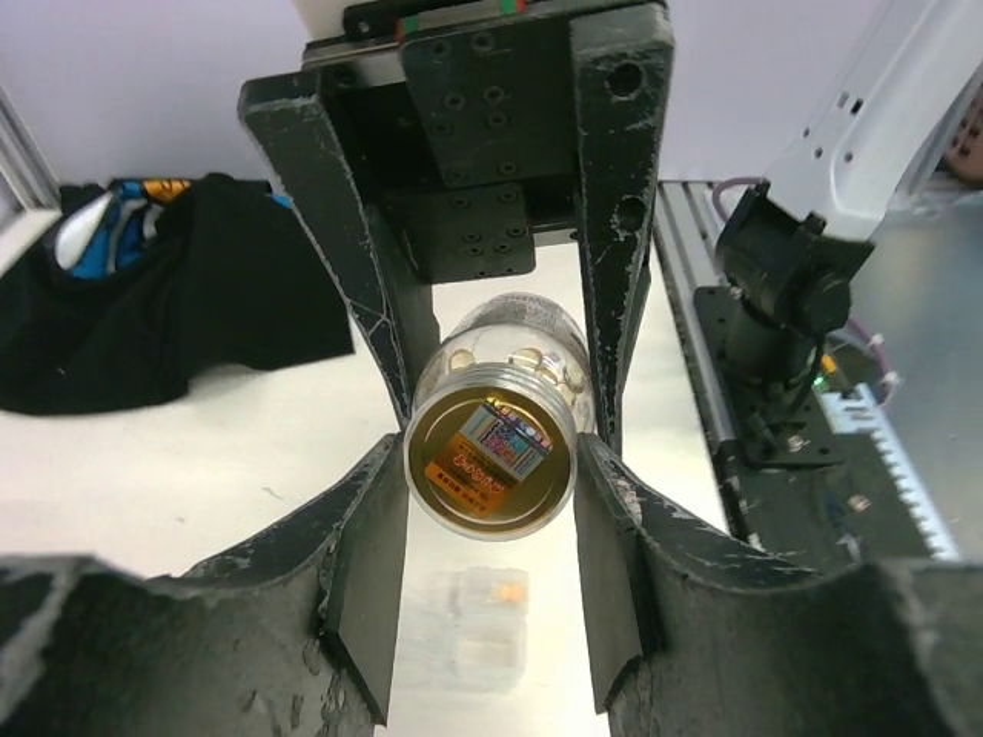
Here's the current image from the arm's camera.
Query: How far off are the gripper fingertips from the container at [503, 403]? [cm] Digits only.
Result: 2.1
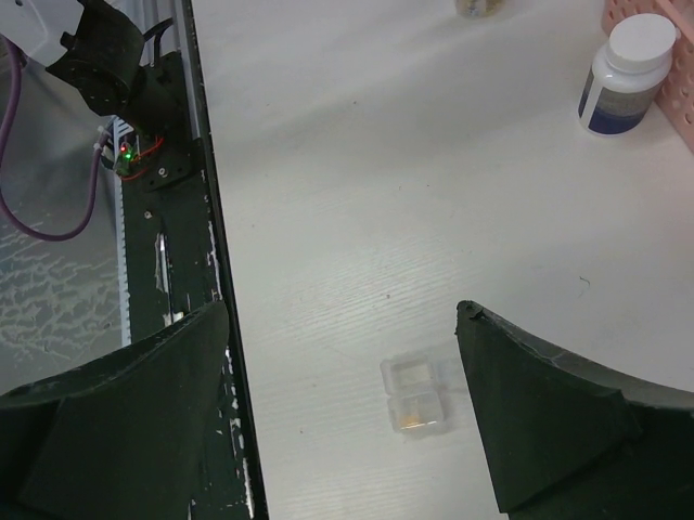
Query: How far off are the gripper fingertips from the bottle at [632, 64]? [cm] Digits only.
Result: 28.3
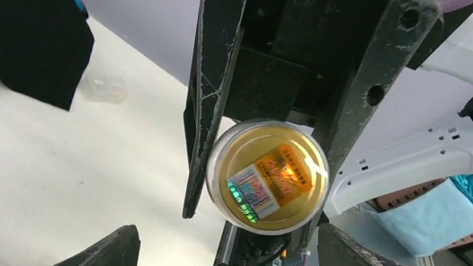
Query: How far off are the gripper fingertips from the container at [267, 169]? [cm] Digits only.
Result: 4.1
